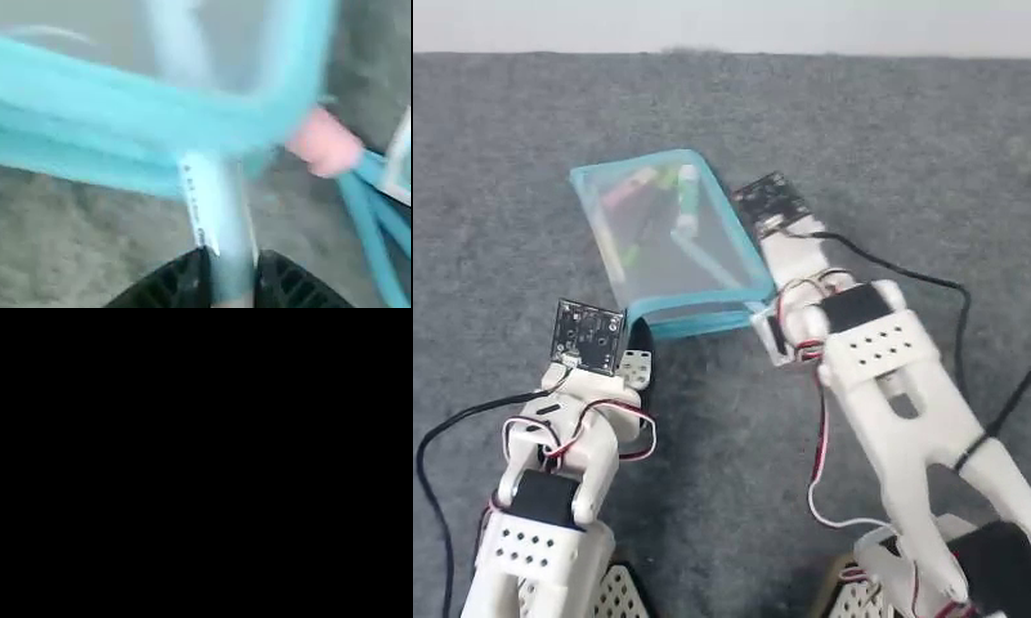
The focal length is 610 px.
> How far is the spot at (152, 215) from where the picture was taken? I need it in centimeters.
roughly 18.4 cm
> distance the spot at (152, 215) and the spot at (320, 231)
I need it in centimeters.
roughly 5.1 cm
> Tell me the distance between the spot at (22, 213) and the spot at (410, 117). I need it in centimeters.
roughly 11.9 cm
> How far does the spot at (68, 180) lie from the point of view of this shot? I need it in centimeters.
roughly 18.6 cm
